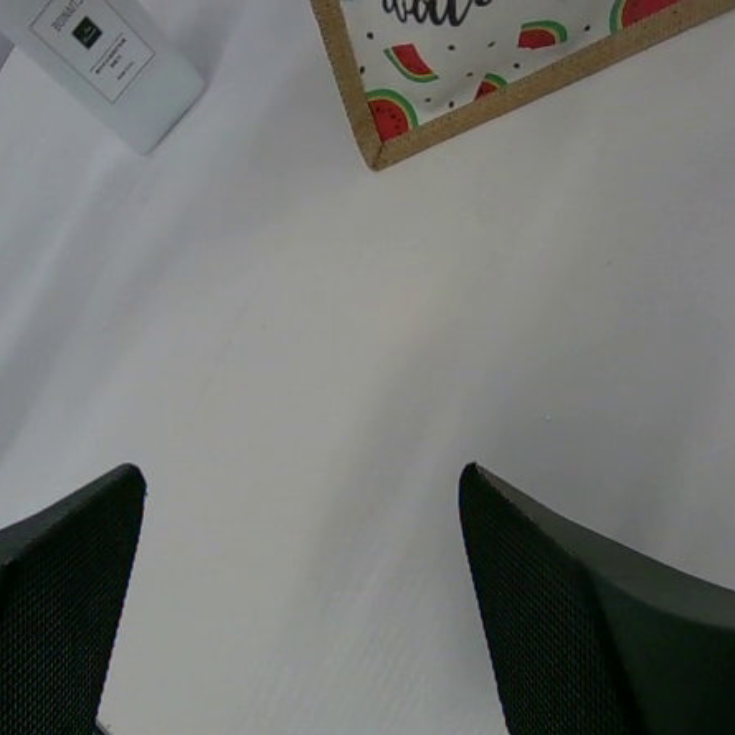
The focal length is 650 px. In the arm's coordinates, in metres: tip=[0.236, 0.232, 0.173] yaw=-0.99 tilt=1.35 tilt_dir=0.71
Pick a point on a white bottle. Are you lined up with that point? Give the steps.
White bottle: pixel (104, 48)
Going straight down, the gripper lands at: (496, 575)
Gap right in the picture ≈ -0.187 m
Gap up in the picture ≈ 0.342 m
Picture right, in the arm's axes = (cos(yaw), sin(yaw)) = (cos(-0.99), sin(-0.99)) = (0.549, -0.836)
Picture up, in the arm's axes = (-sin(yaw), cos(yaw)) = (0.836, 0.549)
Move = gap right * picture right + gap up * picture up = -0.187 * (0.549, -0.836) + 0.342 * (0.836, 0.549) = (0.183, 0.344) m
Goal = tip + move = (0.236, 0.232) + (0.183, 0.344) = (0.419, 0.576) m
Length of the move = sqrt(0.183^2 + 0.344^2) = 0.390 m
Lined up (within 0.02 m)? 0.390 >= 0.02, so no
